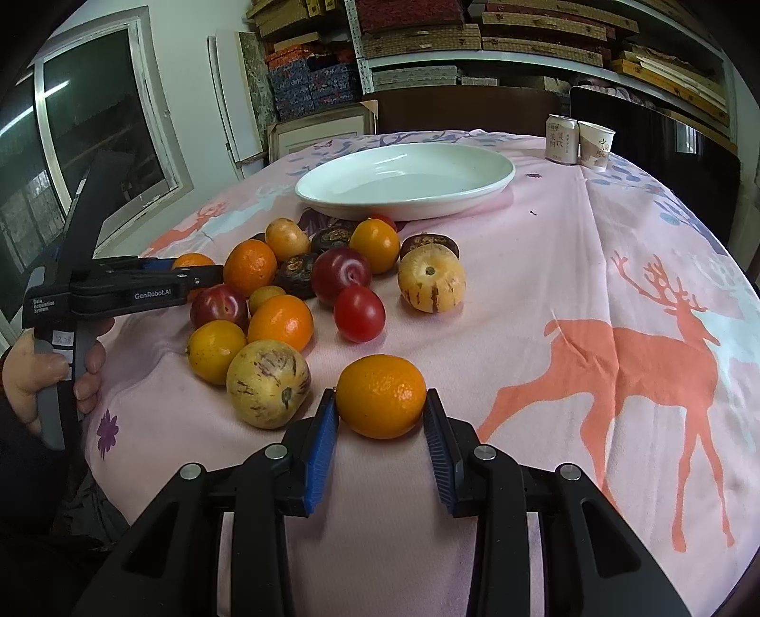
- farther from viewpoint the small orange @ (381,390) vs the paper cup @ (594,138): The paper cup.
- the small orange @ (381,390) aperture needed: 34 millimetres.
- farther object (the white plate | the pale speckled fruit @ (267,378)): The white plate.
